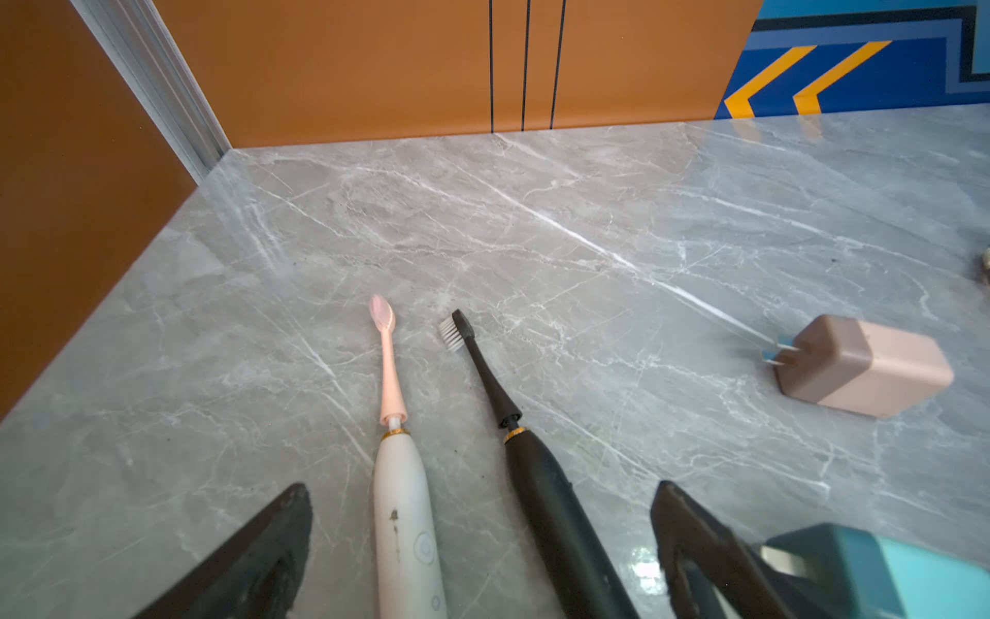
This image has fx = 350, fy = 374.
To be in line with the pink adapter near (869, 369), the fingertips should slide 17.3 cm right.
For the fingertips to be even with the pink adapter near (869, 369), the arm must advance 6.5 cm.
